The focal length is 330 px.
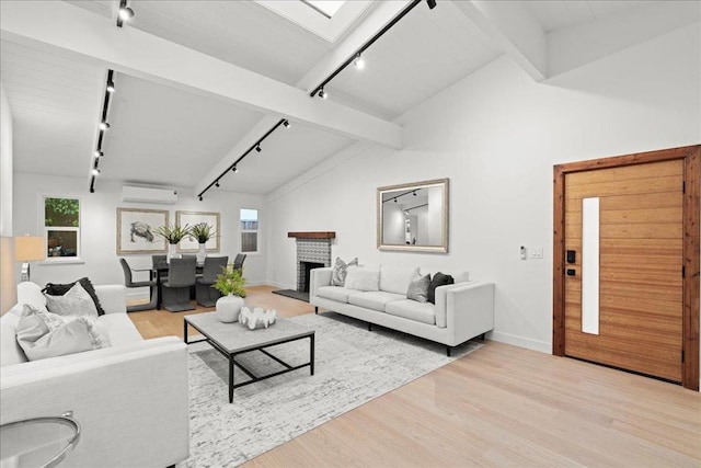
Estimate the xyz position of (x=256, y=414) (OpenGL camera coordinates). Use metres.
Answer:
(-0.67, -1.29, -2.39)

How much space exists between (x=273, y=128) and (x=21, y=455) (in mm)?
4347

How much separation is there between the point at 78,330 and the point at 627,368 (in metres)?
4.44

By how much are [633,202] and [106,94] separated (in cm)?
568

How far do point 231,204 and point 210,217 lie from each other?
61cm

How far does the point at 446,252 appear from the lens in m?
4.66

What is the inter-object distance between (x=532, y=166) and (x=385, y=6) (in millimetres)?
2341

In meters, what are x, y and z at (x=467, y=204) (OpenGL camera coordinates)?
(1.55, 0.39, -4.45)

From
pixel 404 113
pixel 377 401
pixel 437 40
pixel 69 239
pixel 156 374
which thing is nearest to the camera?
pixel 156 374

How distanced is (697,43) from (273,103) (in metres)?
3.93

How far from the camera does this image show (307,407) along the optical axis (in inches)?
98.7

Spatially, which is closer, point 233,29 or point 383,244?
point 233,29

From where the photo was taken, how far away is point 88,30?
2672 millimetres

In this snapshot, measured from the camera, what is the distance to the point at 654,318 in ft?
10.0

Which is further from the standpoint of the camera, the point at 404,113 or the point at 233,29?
the point at 404,113

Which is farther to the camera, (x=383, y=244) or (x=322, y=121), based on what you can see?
(x=383, y=244)

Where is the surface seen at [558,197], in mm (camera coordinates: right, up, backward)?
(2250, 392, -3615)

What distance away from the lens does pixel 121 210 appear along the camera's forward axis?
673 centimetres

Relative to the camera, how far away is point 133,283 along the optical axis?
595 centimetres

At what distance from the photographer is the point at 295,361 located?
3357 mm

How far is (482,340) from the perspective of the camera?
4.15 metres

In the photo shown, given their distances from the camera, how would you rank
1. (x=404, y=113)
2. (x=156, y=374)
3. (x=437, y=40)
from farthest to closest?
(x=404, y=113) → (x=437, y=40) → (x=156, y=374)

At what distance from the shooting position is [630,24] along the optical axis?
314 centimetres
